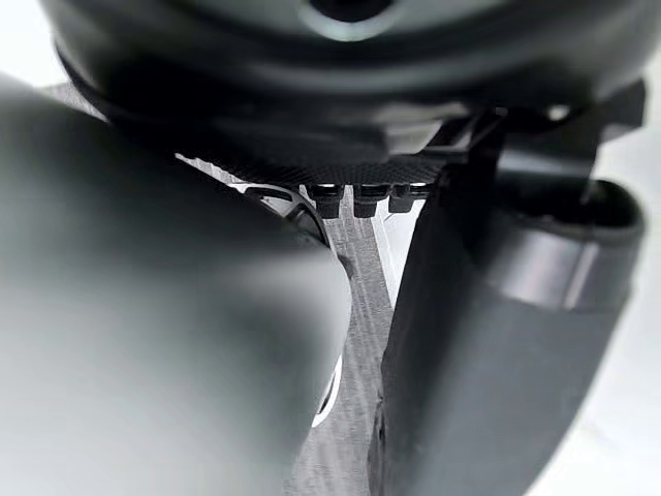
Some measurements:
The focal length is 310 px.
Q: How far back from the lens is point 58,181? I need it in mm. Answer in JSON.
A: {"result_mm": 54}
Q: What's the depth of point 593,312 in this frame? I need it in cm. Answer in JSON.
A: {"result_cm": 4.2}
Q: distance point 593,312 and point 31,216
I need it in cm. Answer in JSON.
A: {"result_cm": 8.7}
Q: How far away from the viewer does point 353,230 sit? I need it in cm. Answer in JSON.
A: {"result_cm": 60.9}
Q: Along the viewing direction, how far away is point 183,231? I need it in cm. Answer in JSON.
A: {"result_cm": 6.7}
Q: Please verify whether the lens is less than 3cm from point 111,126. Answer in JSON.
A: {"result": false}
